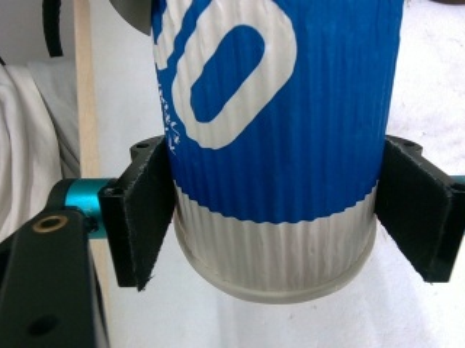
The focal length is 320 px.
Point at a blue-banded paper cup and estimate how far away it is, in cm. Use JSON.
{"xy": [275, 68], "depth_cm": 6.9}
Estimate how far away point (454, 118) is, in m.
0.224
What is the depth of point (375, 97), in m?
0.079
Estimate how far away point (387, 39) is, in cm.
7.4
